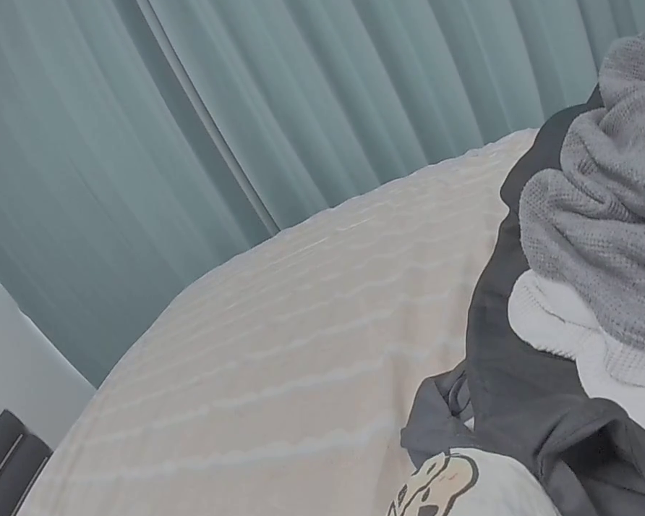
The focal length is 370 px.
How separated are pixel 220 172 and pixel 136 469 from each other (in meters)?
1.166

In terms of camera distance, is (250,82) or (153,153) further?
(153,153)

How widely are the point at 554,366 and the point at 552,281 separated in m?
0.055

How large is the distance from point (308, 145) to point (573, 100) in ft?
2.847

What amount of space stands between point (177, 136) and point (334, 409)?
4.489ft

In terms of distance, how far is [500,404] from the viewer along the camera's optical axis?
0.507 ft

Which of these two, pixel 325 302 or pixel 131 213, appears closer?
pixel 325 302

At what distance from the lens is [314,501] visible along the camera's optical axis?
0.661 feet

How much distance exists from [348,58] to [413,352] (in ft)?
3.732

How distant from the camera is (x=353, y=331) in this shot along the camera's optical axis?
1.205 ft

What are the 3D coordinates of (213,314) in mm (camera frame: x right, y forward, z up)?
(-223, 783, -105)

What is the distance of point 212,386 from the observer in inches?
18.03

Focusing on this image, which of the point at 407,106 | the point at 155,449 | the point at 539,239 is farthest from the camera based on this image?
the point at 407,106

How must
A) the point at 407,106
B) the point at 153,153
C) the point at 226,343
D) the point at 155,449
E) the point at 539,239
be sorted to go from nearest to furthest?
the point at 539,239, the point at 155,449, the point at 226,343, the point at 407,106, the point at 153,153

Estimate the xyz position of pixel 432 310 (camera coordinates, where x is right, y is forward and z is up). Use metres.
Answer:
(0.095, 0.316, -0.044)

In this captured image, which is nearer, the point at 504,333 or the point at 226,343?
the point at 504,333

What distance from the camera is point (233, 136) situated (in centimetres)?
136.2

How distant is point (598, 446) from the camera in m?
0.094

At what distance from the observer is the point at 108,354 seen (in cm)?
200.4

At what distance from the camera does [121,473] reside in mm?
414

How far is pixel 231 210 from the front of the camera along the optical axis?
4.838ft

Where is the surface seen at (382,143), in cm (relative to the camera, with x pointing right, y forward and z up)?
(17.9, 125.4, 37.7)

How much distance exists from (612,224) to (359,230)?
571 mm
